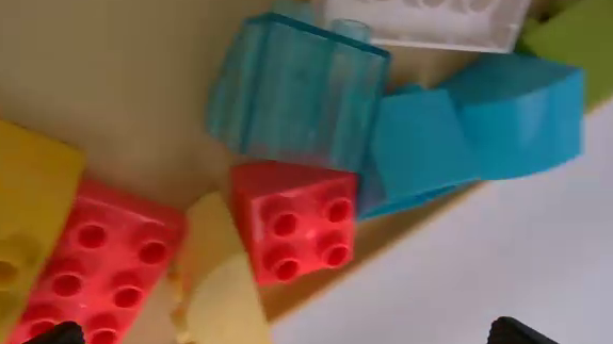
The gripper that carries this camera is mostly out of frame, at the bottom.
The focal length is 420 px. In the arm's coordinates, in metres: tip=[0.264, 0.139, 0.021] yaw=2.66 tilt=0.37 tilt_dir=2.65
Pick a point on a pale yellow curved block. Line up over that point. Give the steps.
Pale yellow curved block: at (228, 316)
Where the gripper would land: (258, 288)
Offset right in the picture ≈ -0.008 m
Offset up in the picture ≈ -0.008 m
Picture right, in the arm's axes = (cos(yaw), sin(yaw)) = (cos(2.66), sin(2.66)) = (-0.886, 0.463)
Picture up, in the arm's axes = (-sin(yaw), cos(yaw)) = (-0.463, -0.886)
Move = offset right * picture right + offset up * picture up = -0.008 * (-0.886, 0.463) + (-0.008) * (-0.463, -0.886) = (0.011, 0.003) m
Goal = tip + move = (0.264, 0.139) + (0.011, 0.003) = (0.275, 0.142) m
Distance to move = sqrt(0.011^2 + 0.003^2) = 0.011 m
Already lined up (within 0.02 m)? 0.011 < 0.02, so yes
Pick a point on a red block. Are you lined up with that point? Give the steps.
Red block: at (297, 222)
Where the gripper would land: (258, 288)
Offset right in the picture ≈ 0.015 m
Offset up in the picture ≈ 0.013 m
Picture right, in the arm's axes = (cos(yaw), sin(yaw)) = (cos(2.66), sin(2.66)) = (-0.886, 0.463)
Picture up, in the arm's axes = (-sin(yaw), cos(yaw)) = (-0.463, -0.886)
Move = offset right * picture right + offset up * picture up = 0.015 * (-0.886, 0.463) + 0.013 * (-0.463, -0.886) = (-0.019, -0.005) m
Goal = tip + move = (0.264, 0.139) + (-0.019, -0.005) = (0.245, 0.134) m
Distance to move = sqrt((-0.019)^2 + (-0.005)^2) = 0.01965 m
Lined up (within 0.02 m)? 0.01965 < 0.02, so yes
